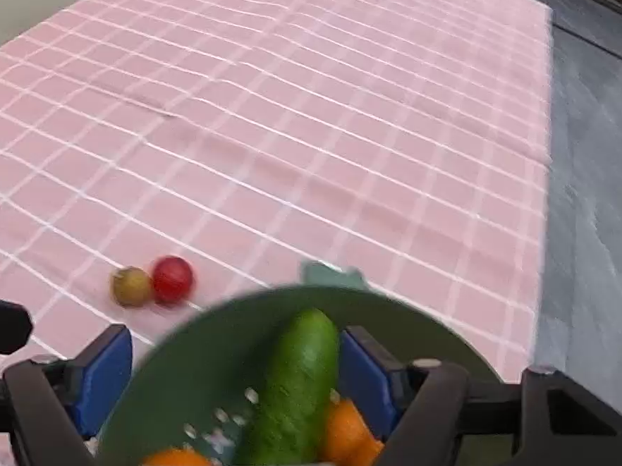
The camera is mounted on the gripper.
From what you can see, is the small red fruit at (172, 278) too wide to fit between fingers opened to 1.5 cm?
=> Yes.
Quick one: in the image, is the yellow-green fruit at (132, 290) right of the cucumber or left of it?
=> Left.
Is the green bowl at (187, 393) to the left or right of the cucumber in the image?
=> Left.
In which horizontal direction must the small red fruit at (172, 278) be translated to be centred in the frame?
=> Right.
For the yellow-green fruit at (132, 290) to reach the green bowl at (187, 393), which vertical direction in the image does it need to move?
=> Down.
To get to the cucumber, what vertical direction in the photo does the yellow-green fruit at (132, 290) need to move in?
=> Down.
